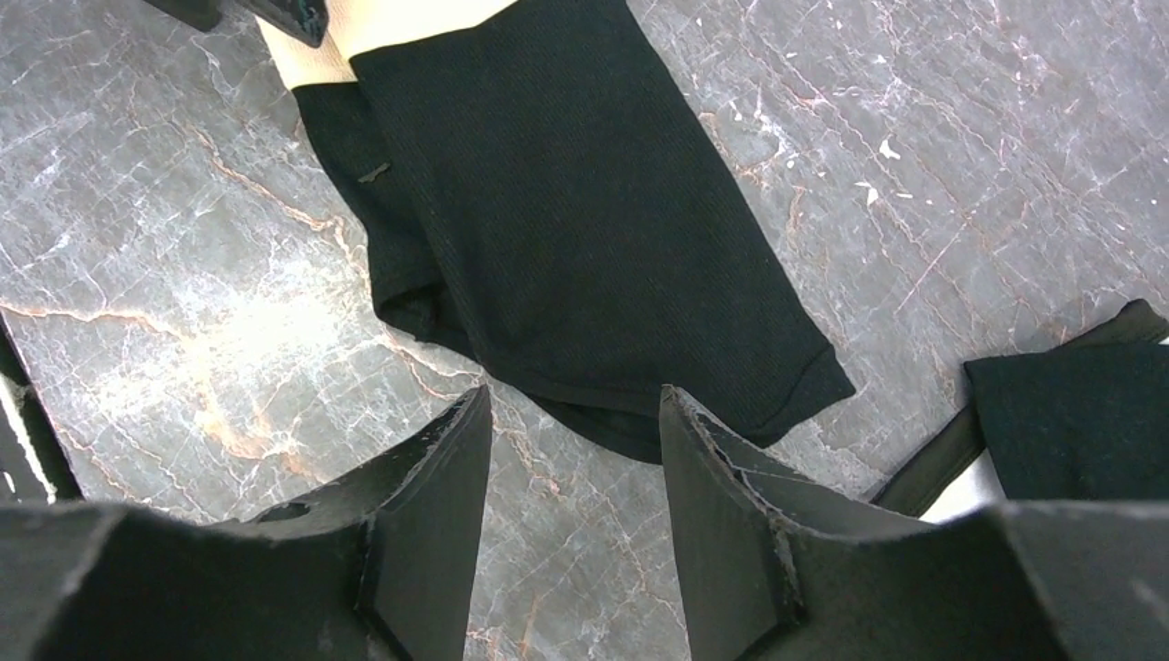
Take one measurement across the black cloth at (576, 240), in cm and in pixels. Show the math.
Real size ~ 14.1 cm
Edge pixels: (415, 335), (718, 158)
Size in pixels = sqrt((718 - 415)**2 + (335 - 158)**2) = 351 px
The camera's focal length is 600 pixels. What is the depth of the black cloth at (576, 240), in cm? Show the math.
Depth = focal length * real size / size in pixels = 600 * 14.1 / 351 = 24.1 cm
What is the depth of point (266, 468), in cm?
20.9
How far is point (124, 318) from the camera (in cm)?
20.7
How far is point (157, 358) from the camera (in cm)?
20.7
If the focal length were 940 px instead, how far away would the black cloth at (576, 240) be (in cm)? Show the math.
Depth = focal length * real size / size in pixels = 940 * 14.1 / 351 = 37.8 cm
